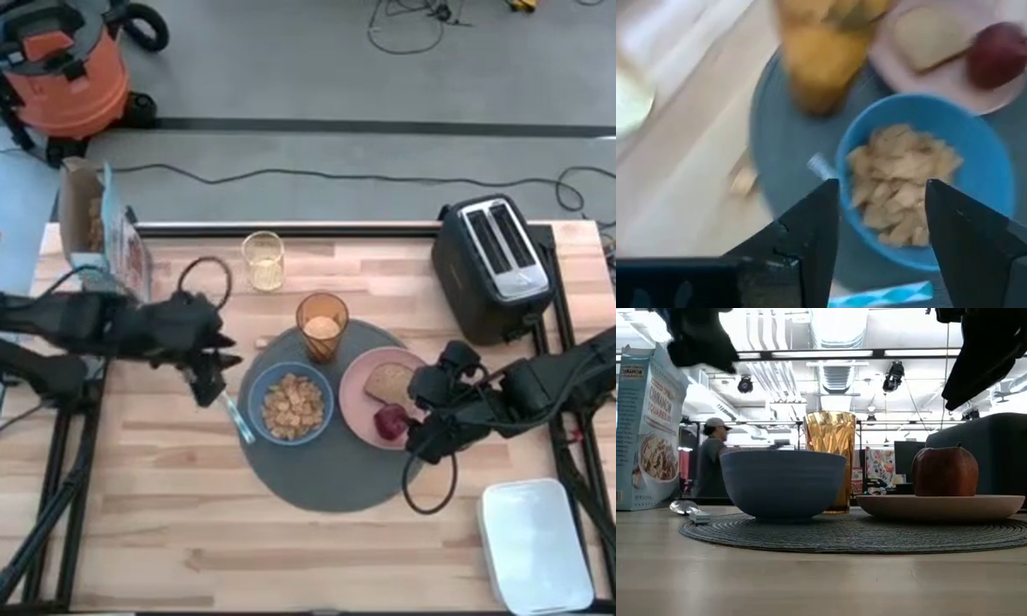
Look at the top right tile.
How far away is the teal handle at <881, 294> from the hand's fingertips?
0.211 metres

